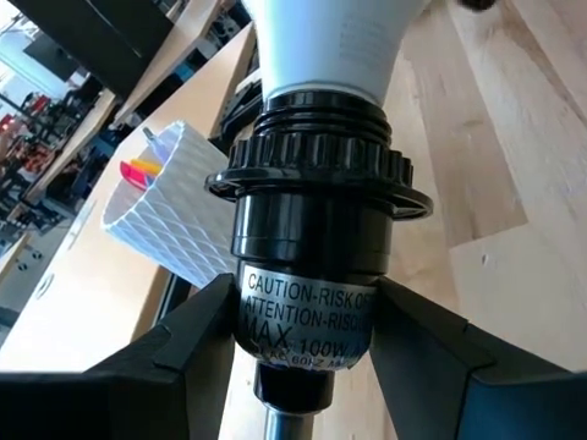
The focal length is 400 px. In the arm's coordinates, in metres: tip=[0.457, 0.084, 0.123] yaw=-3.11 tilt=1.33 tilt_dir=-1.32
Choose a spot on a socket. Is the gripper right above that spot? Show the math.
Socket: at (318, 232)
Spot straight below the gripper: (496, 438)
Error right in the image: about 0.022 m, ignoring height (the point only appears left of the landing spot because of the viewpoint)
Error up in the image: about -0.014 m, ignoring height (the point only appears above the landing spot because of the viewpoint)
Image right, in the arm's axes = (cos(yaw), sin(yaw)) = (cos(-3.11), sin(-3.11)) = (-1.000, -0.032)
Image up, in the arm's axes = (-sin(yaw), cos(yaw)) = (0.032, -1.000)
Move = error right * image right + error up * image up = 0.022 * (-1.000, -0.032) + (-0.014) * (0.032, -1.000) = (-0.022, 0.013) m
Target = tip + move = (0.457, 0.084) + (-0.022, 0.013) = (0.435, 0.097) m
Distance to move = sqrt((-0.022)^2 + 0.013^2) = 0.026 m
Lined up (within 0.02 m)? 0.026 >= 0.02, so no
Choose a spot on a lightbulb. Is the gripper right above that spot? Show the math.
Lightbulb: at (330, 44)
Spot straight below the gripper: (496, 438)
Error right in the image: about 0.044 m, ignoring height (the point only appears left of the landing spot because of the viewpoint)
Error up in the image: about 0.016 m
Image right, in the arm's axes = (cos(yaw), sin(yaw)) = (cos(-3.11), sin(-3.11)) = (-1.000, -0.032)
Image up, in the arm's axes = (-sin(yaw), cos(yaw)) = (0.032, -1.000)
Move = error right * image right + error up * image up = 0.044 * (-1.000, -0.032) + 0.016 * (0.032, -1.000) = (-0.043, -0.017) m
Target = tip + move = (0.457, 0.084) + (-0.043, -0.017) = (0.414, 0.067) m
Distance to move = sqrt((-0.043)^2 + (-0.017)^2) = 0.046 m
Lined up (within 0.02 m)? 0.046 >= 0.02, so no
